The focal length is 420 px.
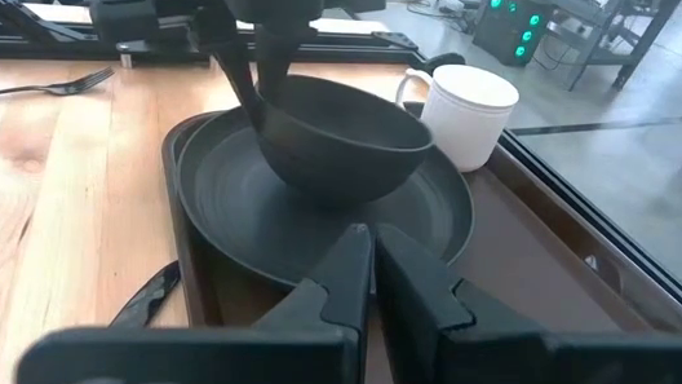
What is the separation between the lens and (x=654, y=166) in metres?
2.266

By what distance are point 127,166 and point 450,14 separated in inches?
152.27

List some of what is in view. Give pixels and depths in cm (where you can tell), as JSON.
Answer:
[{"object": "white mug", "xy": [469, 115], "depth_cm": 40.3}, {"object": "black bowl", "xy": [346, 141]}, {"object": "round black plate", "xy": [306, 226], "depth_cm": 34.9}]

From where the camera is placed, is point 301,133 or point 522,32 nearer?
point 301,133

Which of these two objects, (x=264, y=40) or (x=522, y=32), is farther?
(x=522, y=32)

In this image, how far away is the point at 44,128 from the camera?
0.387 meters

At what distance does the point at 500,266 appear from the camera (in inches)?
14.32

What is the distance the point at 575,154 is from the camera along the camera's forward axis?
86.50 inches

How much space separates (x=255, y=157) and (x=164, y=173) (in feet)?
0.280

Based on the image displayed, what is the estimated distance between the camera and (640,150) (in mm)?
2371

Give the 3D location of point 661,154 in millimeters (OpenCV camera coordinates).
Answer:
(1805, -212, 2377)

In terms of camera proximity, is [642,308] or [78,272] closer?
[78,272]

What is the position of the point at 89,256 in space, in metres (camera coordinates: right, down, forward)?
(-0.179, 0.046, 0.294)

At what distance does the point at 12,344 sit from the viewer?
0.785ft

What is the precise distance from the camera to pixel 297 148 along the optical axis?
0.954 ft

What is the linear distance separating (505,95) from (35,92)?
0.484 meters

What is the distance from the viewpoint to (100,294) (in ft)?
0.896

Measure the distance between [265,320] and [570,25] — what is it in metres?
3.691
